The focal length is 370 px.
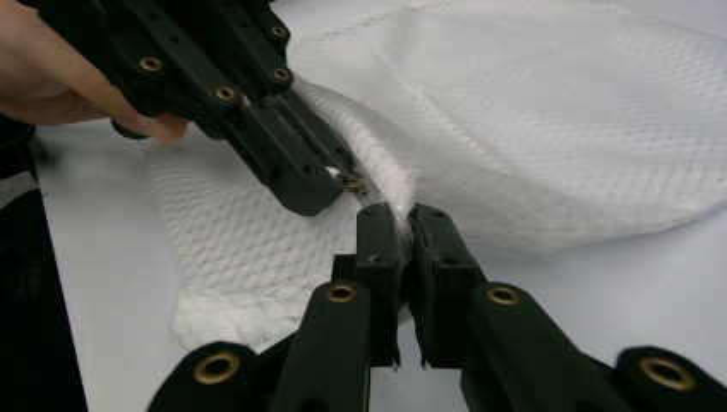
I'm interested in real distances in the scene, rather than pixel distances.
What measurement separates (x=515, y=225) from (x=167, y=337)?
15.4 centimetres

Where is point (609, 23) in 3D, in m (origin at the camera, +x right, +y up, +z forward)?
(0.182, 0.135, 0.273)

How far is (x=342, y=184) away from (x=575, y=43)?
0.774 feet

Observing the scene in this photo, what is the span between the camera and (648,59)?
0.786 ft

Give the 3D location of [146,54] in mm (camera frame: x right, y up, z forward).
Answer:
(-74, 52, 127)

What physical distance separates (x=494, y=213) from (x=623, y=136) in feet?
0.327

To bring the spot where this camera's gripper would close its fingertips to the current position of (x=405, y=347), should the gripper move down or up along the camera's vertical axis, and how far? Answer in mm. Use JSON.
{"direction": "down", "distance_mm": 43}

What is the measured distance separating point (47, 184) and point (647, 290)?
32.6cm

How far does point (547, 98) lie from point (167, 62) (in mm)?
204

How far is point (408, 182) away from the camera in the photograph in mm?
109

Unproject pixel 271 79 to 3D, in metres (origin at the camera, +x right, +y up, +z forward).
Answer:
(-0.035, 0.048, 0.141)

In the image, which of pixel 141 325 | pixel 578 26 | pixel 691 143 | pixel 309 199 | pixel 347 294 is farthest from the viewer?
pixel 578 26

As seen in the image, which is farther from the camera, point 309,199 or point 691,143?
point 691,143

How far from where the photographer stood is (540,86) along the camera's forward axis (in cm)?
23.3

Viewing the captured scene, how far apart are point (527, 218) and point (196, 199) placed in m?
0.170

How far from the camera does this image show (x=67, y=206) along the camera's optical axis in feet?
0.718

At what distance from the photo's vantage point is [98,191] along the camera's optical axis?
0.737ft

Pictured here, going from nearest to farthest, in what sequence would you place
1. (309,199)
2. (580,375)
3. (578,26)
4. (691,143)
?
(580,375) < (309,199) < (691,143) < (578,26)

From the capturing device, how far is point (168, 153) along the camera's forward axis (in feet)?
0.784

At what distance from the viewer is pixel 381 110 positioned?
0.236 meters

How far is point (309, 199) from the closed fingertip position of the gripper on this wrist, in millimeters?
28

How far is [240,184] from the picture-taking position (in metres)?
0.210

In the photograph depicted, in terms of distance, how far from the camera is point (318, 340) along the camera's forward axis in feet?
0.192

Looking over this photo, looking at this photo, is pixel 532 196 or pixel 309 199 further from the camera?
pixel 532 196

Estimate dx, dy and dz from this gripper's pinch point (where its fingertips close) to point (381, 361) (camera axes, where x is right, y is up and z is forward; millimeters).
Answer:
(-5, -25, -37)

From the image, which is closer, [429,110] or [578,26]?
[429,110]

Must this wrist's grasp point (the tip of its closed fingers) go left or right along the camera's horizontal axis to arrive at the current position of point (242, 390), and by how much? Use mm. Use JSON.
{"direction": "left", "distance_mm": 26}
